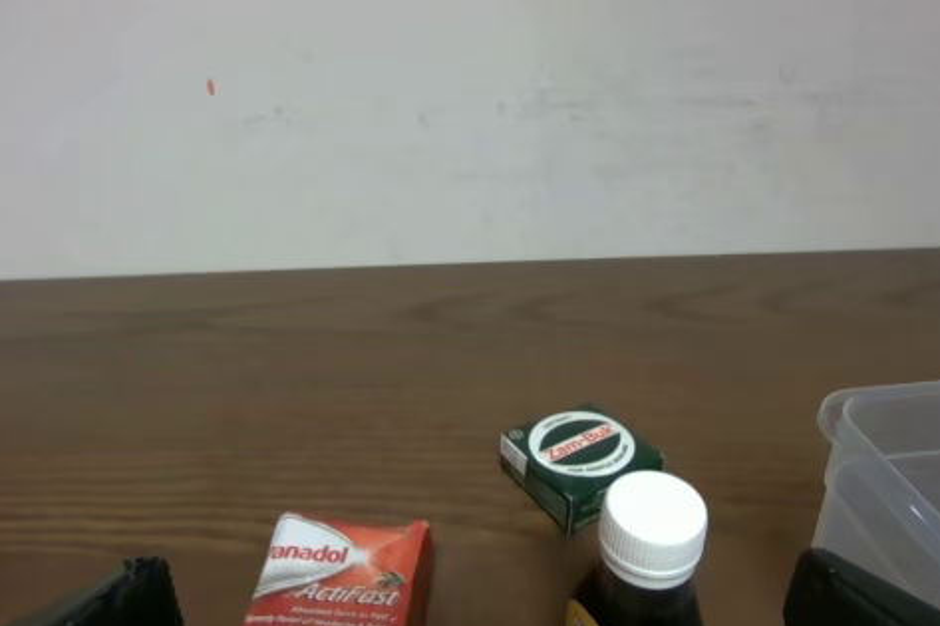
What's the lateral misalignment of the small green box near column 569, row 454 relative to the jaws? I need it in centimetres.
right by 5.4 centimetres
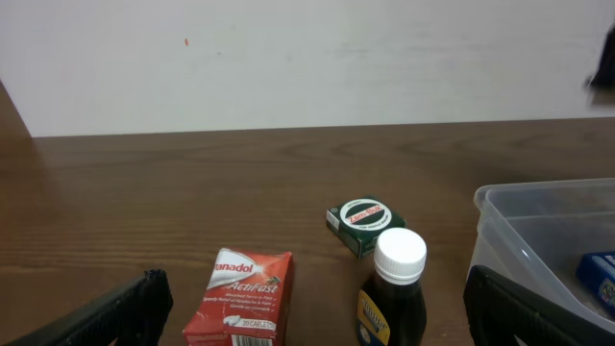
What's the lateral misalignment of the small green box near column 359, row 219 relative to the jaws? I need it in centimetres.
right by 5.5 centimetres
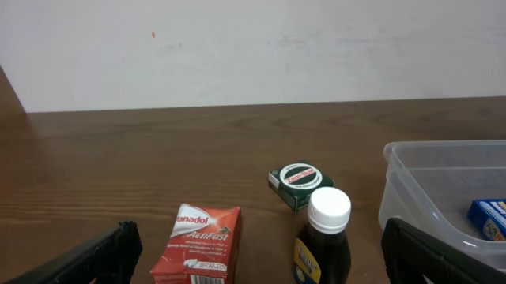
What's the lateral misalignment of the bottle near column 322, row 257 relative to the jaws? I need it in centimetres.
right by 5.3 centimetres
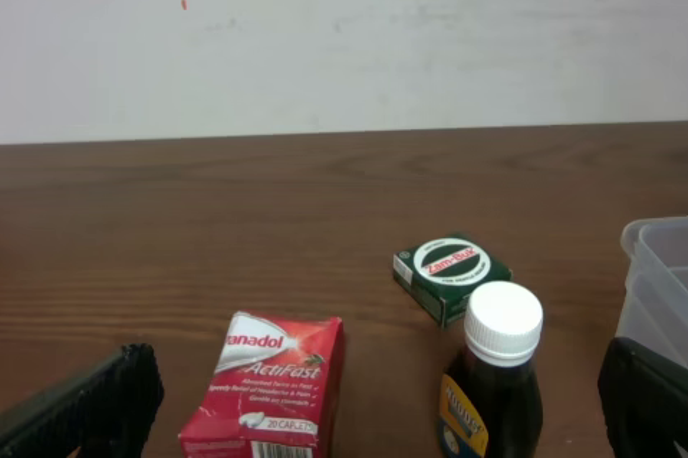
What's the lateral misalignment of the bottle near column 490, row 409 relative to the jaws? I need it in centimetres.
right by 5.3 centimetres
